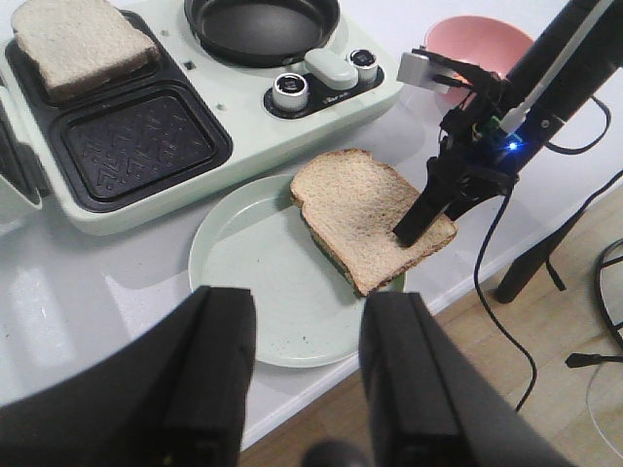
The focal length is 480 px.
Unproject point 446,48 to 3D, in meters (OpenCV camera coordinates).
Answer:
(0.159, -0.195, 0.571)

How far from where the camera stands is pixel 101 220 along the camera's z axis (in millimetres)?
375

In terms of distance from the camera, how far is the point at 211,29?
51.9 cm

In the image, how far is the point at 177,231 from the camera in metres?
0.44

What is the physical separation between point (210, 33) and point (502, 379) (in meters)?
1.11

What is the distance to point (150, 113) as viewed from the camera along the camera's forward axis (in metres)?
0.45

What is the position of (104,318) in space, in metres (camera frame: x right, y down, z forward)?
(-0.168, 0.086, 0.389)

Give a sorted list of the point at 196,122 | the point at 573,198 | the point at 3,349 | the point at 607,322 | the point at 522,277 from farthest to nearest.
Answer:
the point at 607,322, the point at 522,277, the point at 573,198, the point at 196,122, the point at 3,349

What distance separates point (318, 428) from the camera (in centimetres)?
108.7

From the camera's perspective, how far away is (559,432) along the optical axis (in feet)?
3.81

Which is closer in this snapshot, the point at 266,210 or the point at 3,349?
the point at 3,349

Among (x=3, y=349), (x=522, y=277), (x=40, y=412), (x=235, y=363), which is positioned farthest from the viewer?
(x=522, y=277)

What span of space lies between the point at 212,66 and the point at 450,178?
0.27 metres

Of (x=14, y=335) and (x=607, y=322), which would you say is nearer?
(x=14, y=335)

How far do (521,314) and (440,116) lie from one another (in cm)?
97.2

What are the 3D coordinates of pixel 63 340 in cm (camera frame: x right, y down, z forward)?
(-19.5, 10.0, 37.7)

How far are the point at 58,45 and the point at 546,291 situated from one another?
135.0cm

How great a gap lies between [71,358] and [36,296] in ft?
0.21

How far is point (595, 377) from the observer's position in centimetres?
124.4

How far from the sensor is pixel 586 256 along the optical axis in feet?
4.77

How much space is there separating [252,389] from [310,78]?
0.961 feet

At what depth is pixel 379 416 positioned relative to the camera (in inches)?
3.43

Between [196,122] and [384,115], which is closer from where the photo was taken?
[196,122]
